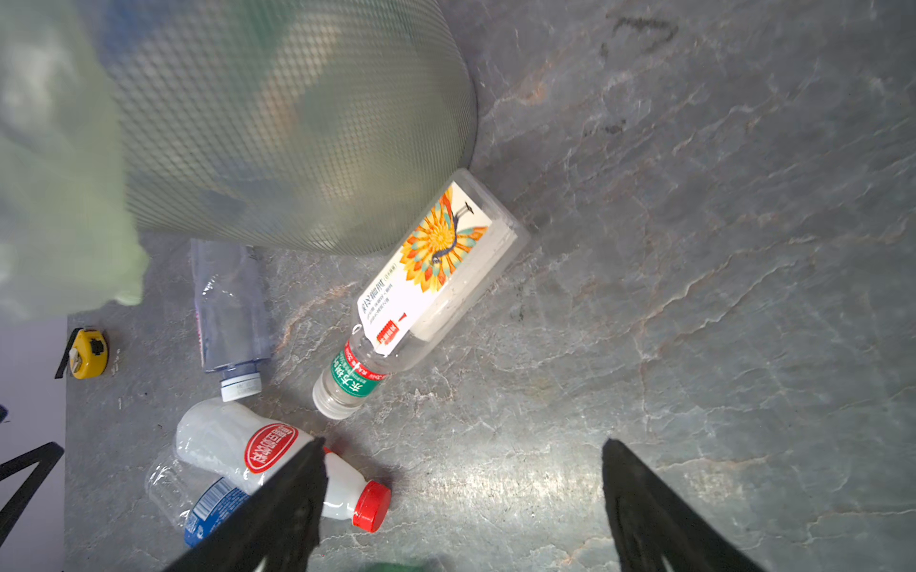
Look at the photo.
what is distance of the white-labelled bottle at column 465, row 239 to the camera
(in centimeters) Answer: about 19.4 cm
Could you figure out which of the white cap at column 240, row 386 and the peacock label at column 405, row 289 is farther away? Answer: the white cap
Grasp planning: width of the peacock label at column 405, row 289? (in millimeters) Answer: about 42 mm
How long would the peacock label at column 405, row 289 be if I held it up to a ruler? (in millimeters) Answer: about 112 mm
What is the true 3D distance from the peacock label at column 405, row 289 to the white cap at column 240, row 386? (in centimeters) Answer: about 21.9 cm
